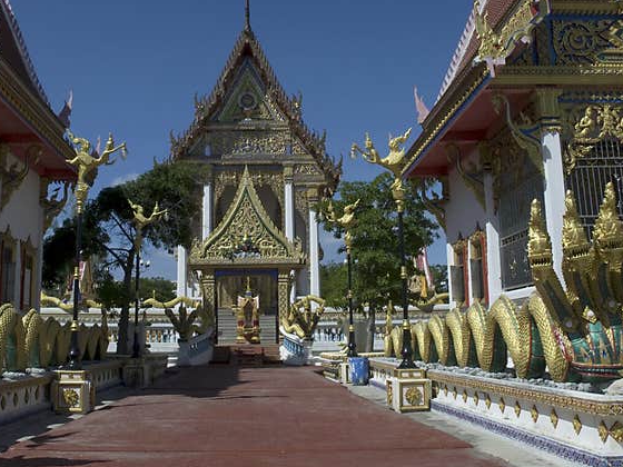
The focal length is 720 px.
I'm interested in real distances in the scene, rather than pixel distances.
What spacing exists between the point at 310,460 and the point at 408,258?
17.1m

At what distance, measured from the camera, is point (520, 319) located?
7.34 m

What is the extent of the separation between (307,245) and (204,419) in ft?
74.1

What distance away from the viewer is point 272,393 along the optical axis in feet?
44.0

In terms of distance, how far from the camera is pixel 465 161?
14107 mm

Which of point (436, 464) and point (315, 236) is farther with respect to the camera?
point (315, 236)

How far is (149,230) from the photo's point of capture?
2019 cm

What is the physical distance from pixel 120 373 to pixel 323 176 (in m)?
17.7

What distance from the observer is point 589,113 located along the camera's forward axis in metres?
10.6

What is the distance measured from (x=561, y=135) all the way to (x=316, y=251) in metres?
21.3

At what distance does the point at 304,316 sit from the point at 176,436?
16.4m

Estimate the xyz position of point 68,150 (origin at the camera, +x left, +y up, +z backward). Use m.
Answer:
(4.85, 1.65, -14.00)

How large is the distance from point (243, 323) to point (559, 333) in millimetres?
21372

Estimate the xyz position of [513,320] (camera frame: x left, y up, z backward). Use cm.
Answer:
(-202, -87, -744)

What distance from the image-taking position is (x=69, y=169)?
1517cm

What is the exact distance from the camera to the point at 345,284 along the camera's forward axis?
24.8 metres

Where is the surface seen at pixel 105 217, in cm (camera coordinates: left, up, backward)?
(555, 43, -1901)

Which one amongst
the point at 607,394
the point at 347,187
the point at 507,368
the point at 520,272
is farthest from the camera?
the point at 347,187

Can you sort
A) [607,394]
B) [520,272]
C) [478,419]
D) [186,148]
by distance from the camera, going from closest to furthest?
[607,394] → [478,419] → [520,272] → [186,148]

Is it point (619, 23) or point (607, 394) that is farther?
point (619, 23)

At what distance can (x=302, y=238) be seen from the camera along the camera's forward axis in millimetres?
31809

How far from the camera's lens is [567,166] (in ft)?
34.4

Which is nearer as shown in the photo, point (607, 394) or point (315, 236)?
point (607, 394)
